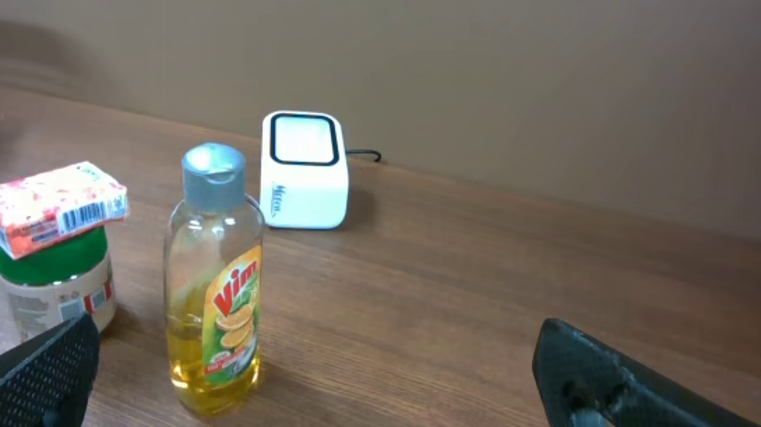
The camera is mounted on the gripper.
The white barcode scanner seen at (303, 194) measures 8.7 cm across.
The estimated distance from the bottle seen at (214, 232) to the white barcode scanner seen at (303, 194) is 22.9 cm.
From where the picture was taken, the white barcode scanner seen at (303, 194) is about 45.5 cm away.
